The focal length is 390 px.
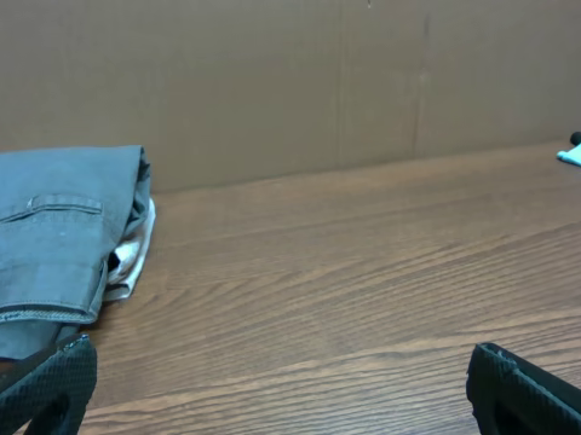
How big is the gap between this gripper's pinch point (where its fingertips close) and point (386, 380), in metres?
0.229

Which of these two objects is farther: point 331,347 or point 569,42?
point 569,42

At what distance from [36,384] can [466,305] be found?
358 millimetres

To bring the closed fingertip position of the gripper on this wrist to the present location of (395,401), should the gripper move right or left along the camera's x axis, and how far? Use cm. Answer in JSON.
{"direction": "right", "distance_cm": 7.6}

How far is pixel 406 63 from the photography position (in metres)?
0.609

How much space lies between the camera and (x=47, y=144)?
52.8 cm

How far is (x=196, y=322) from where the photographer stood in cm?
35.4

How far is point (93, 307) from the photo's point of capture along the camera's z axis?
1.025 ft

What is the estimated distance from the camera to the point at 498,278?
390mm

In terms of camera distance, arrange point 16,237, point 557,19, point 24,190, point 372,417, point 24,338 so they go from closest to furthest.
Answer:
point 372,417 < point 24,338 < point 16,237 < point 24,190 < point 557,19

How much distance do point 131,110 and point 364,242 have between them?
1.184ft

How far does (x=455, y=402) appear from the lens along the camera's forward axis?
10.79 inches

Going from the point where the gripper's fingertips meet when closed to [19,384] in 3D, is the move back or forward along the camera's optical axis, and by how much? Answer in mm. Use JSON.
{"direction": "back", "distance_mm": 27}

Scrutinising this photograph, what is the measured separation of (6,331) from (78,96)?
340mm

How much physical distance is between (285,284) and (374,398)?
0.146 metres

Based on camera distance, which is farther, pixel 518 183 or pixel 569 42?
pixel 569 42

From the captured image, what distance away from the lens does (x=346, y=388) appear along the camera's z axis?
28.8cm

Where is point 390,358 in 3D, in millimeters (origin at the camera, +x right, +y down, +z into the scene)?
(79, 111, 310)

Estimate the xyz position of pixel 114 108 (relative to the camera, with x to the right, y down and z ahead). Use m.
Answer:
(-0.239, -0.149, 0.529)

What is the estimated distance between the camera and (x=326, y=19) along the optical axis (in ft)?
1.795

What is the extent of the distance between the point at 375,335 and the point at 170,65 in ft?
1.400

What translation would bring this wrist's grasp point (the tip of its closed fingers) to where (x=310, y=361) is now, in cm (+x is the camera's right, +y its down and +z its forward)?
(1.8, 8.0, 21.5)

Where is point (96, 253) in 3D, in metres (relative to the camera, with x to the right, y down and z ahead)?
(-0.166, 0.031, 0.332)

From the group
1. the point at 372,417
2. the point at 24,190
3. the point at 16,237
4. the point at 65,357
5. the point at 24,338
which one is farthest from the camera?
the point at 24,190

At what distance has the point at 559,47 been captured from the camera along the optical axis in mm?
669

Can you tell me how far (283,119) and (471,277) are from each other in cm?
35.0

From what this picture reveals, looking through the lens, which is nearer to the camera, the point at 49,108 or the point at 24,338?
the point at 24,338
